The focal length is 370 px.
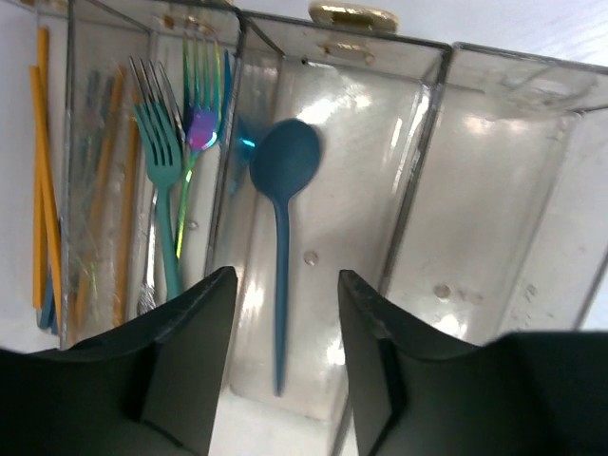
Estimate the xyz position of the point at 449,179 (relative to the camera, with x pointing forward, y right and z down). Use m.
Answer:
(0.198, 0.080, -0.029)

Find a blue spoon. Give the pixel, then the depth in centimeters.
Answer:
[282, 190], 21.0 centimeters

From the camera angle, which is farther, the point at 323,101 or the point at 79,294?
the point at 79,294

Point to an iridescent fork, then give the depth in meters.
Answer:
(201,123), 0.214 meters

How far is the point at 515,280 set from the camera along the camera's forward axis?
204 mm

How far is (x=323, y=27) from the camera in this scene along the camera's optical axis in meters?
0.141

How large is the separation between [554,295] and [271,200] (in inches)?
6.56

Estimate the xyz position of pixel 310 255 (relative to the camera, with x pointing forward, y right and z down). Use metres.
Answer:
(0.222, 0.006, 0.013)

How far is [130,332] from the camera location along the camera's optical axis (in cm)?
8.2

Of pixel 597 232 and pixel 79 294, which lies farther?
pixel 79 294

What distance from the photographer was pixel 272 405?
0.254 meters

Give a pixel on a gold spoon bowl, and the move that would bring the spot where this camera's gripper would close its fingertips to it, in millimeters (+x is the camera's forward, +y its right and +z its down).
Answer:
(351, 14), offset (4, 27, -108)

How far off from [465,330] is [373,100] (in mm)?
141

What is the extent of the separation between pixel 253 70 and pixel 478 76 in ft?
0.366

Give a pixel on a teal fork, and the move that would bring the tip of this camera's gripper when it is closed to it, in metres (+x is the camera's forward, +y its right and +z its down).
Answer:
[161, 161], offset (0.074, -0.078, -0.060)

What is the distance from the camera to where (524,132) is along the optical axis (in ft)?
0.607

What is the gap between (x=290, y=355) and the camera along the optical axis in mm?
241

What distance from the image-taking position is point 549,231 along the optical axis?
0.195m

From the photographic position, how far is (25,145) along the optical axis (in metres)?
0.245

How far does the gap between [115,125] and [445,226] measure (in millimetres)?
205

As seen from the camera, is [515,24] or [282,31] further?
[515,24]
